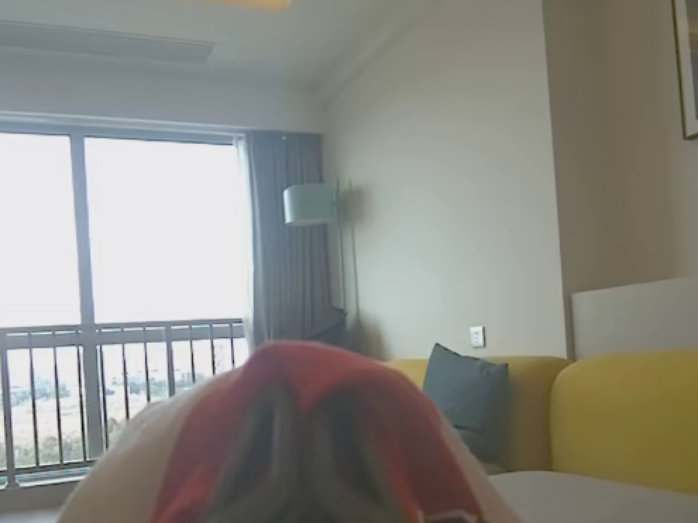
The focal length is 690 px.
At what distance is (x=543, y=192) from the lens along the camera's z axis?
2.472m

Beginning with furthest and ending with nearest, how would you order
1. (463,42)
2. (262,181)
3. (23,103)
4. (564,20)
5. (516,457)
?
(262,181)
(23,103)
(463,42)
(564,20)
(516,457)

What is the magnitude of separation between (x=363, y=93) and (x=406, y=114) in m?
0.469

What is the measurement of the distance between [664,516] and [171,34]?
2998 mm

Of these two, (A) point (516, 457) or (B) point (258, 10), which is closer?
(A) point (516, 457)

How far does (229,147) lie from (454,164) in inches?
63.23

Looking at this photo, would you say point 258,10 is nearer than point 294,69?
Yes

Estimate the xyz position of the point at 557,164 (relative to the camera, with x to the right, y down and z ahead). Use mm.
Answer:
(706, -327, 2421)

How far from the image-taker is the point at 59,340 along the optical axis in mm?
3543

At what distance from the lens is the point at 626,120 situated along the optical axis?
2.477 meters

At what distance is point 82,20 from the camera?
321.4 cm

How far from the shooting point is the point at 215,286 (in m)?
3.911

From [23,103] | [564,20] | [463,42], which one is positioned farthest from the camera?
[23,103]

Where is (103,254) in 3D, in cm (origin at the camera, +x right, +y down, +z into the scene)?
(-131.8, -3.7, 369.2)

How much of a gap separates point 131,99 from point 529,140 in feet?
6.902

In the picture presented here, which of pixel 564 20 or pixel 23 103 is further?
pixel 23 103

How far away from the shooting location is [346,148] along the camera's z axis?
3.840 metres

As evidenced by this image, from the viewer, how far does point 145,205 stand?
3822 mm

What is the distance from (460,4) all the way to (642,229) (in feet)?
3.875

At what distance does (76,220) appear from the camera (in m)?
3.665

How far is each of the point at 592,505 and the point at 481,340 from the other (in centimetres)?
137.3

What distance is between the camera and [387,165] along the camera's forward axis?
3439 millimetres

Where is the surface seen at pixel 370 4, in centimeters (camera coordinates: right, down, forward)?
(9.0, -115.2, 323.3)
